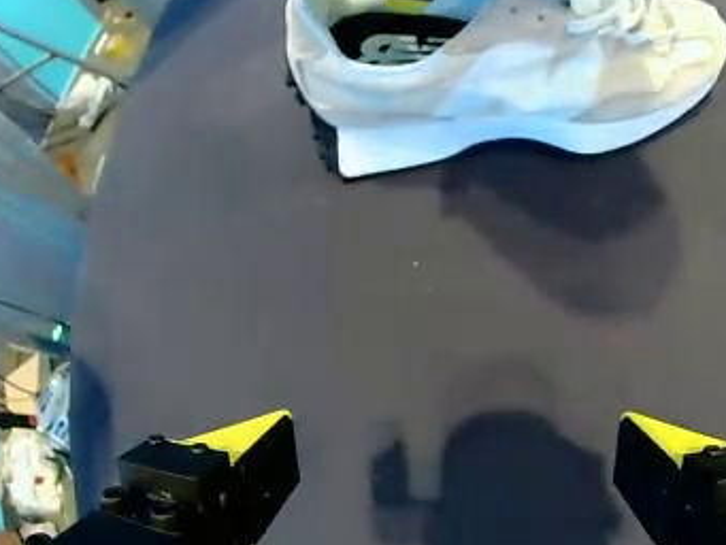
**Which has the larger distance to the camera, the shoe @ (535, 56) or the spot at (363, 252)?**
spot at (363, 252)

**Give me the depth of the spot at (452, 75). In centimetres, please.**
20

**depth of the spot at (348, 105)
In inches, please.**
9

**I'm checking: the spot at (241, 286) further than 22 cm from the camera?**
Yes.

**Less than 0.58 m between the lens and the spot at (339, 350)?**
Yes.

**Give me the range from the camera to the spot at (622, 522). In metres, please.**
0.19

